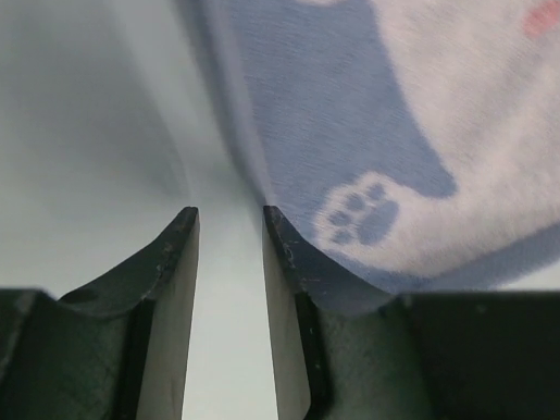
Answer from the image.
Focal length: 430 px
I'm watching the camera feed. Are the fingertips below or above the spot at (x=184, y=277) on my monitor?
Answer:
above
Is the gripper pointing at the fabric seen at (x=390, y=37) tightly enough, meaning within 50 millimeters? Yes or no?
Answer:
no
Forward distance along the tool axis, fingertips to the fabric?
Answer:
34 millimeters
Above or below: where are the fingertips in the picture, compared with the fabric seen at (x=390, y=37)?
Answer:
below
